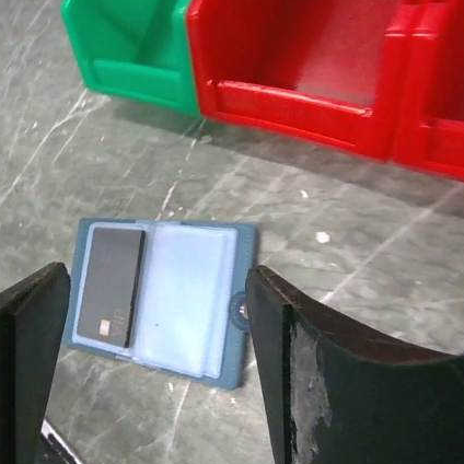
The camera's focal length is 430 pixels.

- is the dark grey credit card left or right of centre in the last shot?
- left
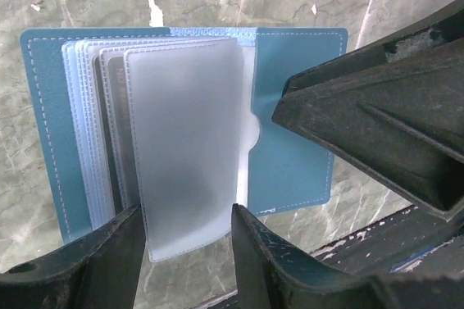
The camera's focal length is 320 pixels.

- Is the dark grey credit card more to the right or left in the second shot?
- left
